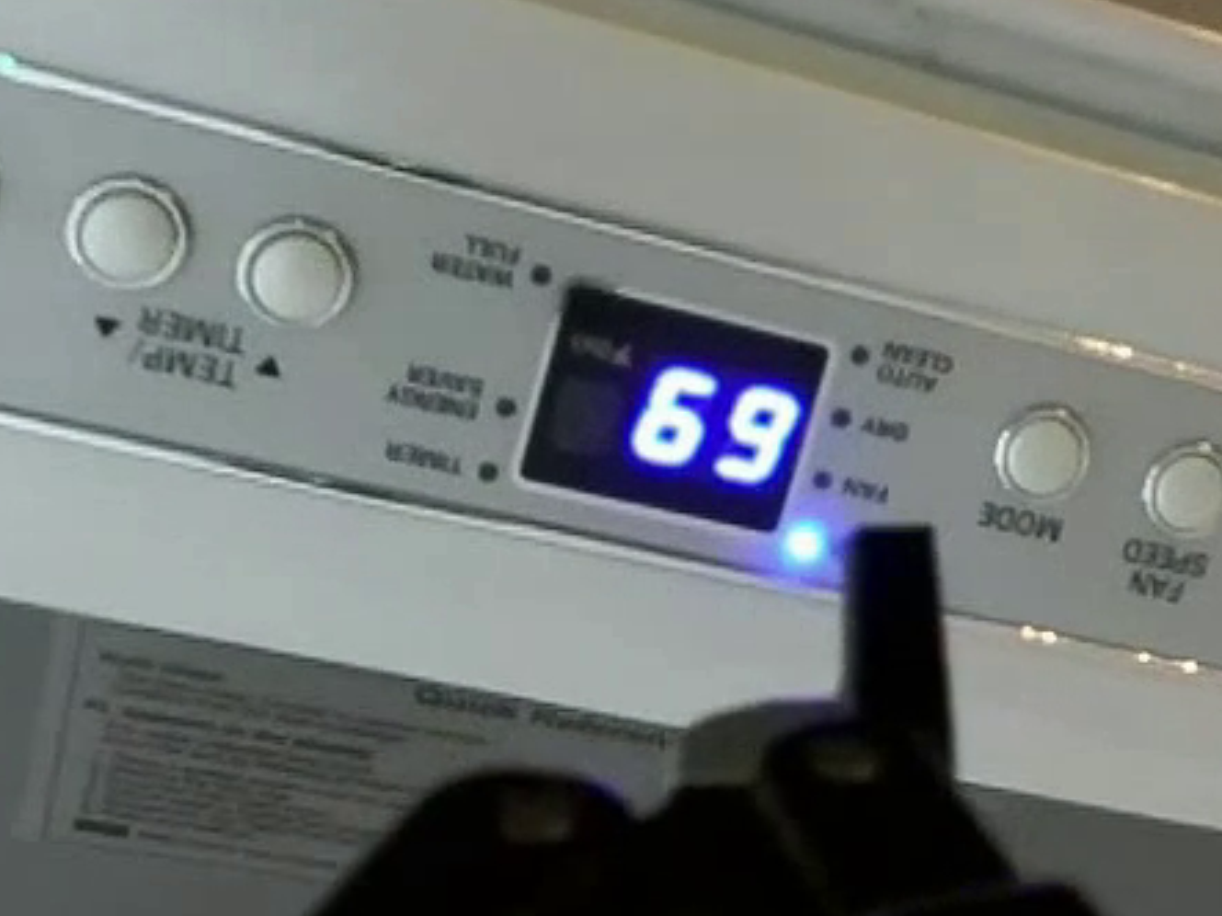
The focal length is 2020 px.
Q1. the blue display at (x=679, y=395) how wide
A1. Looks like 0.040 metres.

Q2. What depth would a depth sensor at the camera report for the blue display at (x=679, y=395)?
A2. I'd estimate 0.300 metres.

